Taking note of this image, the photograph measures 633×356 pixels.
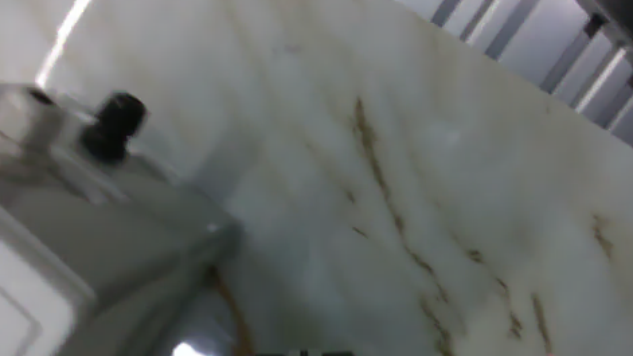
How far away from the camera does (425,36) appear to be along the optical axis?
1.273ft

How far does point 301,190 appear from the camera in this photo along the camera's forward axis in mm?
411

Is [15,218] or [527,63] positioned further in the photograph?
[527,63]

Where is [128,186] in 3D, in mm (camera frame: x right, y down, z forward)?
(-104, 4, 335)

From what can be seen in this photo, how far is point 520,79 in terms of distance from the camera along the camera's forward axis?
15.00 inches

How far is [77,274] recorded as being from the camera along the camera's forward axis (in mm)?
235

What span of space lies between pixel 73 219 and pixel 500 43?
27.0 centimetres

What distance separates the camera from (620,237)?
14.92 inches

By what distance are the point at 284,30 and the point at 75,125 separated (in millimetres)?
144

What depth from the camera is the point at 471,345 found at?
1.315 ft

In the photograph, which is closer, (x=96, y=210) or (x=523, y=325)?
(x=96, y=210)

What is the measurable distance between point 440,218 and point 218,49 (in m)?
0.186

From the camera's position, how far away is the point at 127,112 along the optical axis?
13.50 inches

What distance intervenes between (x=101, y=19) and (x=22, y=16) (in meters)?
0.060

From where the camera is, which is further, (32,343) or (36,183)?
(36,183)

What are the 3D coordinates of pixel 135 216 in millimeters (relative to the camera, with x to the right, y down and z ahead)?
(-93, 20, 309)

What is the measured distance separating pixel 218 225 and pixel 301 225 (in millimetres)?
61

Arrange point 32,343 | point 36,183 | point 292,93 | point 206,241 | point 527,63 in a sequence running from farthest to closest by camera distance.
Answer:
1. point 292,93
2. point 527,63
3. point 206,241
4. point 36,183
5. point 32,343

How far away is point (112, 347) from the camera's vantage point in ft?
1.072

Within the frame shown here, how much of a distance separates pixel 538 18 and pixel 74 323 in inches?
12.29

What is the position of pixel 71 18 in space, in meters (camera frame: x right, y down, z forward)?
(-0.170, -0.111, 0.427)

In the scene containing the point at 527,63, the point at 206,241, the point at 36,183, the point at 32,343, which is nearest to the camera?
the point at 32,343

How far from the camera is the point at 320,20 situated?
0.398m
